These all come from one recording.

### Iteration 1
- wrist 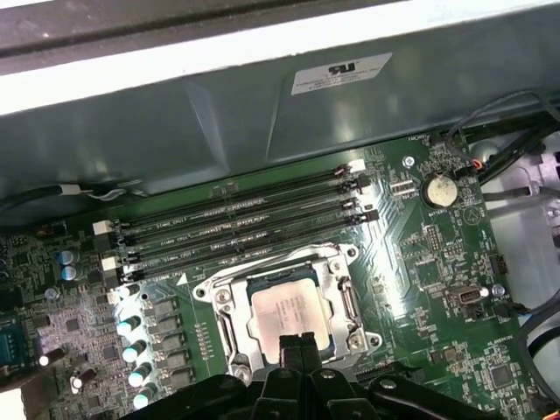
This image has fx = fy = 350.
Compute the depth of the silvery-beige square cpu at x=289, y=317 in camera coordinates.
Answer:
About 20.1cm.

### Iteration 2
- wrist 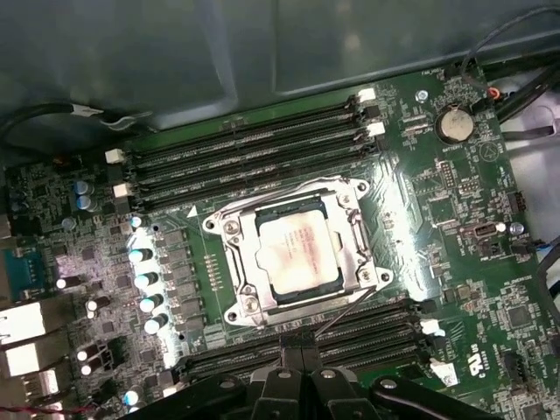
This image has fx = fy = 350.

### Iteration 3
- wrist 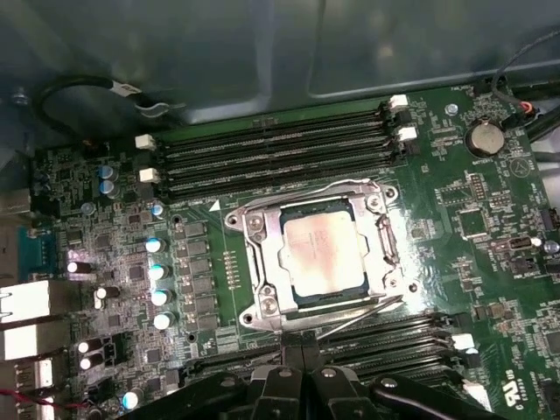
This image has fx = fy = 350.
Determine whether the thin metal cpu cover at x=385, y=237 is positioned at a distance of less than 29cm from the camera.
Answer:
Yes.

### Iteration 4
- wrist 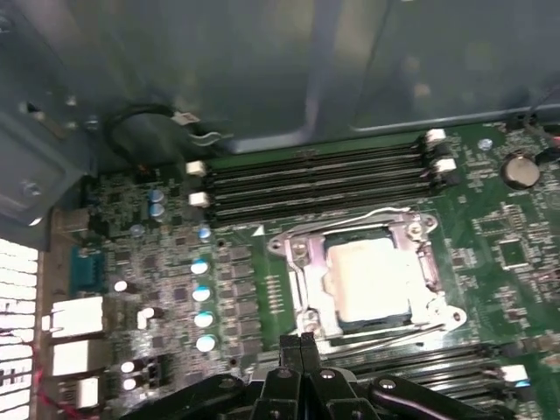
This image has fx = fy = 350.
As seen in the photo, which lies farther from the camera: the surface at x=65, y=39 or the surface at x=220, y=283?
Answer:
The surface at x=220, y=283.

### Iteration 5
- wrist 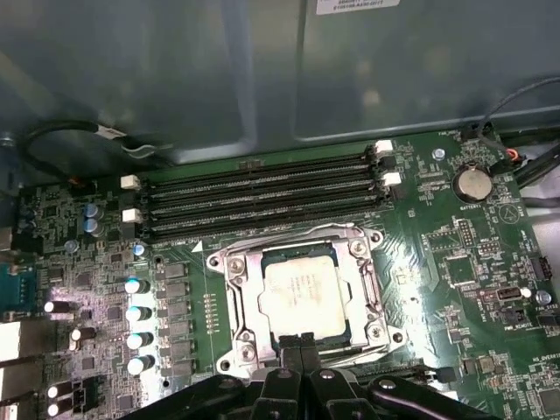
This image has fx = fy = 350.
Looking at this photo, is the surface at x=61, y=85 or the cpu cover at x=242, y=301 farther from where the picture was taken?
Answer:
The cpu cover at x=242, y=301.
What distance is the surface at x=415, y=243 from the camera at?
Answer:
About 20.3cm.
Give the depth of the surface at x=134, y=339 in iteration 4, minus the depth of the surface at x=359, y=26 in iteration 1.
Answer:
12.2cm.
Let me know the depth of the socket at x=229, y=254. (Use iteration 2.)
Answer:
About 20.4cm.
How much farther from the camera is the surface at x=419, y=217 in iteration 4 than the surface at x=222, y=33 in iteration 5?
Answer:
8.2cm.
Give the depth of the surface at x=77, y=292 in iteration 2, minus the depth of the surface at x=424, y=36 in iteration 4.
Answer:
5.1cm.
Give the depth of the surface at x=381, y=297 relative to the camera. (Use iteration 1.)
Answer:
About 21.5cm.
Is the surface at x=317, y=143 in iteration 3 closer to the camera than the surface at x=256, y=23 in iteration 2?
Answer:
No.
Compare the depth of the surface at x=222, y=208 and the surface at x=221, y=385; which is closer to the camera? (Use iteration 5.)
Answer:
The surface at x=221, y=385.
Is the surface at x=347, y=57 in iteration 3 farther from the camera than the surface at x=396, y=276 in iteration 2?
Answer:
No.
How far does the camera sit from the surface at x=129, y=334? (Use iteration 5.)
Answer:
About 18.8cm.
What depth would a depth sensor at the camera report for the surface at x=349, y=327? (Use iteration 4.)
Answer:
About 18.8cm.
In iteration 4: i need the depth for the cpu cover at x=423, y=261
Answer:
About 19.8cm.
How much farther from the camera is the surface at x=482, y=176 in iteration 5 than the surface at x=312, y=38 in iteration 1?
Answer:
14.1cm.
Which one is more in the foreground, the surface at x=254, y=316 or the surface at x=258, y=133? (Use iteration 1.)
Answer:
The surface at x=258, y=133.
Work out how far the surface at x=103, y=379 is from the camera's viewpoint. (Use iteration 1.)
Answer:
About 19.7cm.
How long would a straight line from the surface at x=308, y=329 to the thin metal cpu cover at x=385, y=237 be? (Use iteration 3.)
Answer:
About 6.7cm.
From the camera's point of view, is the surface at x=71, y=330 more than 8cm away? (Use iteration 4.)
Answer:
Yes.
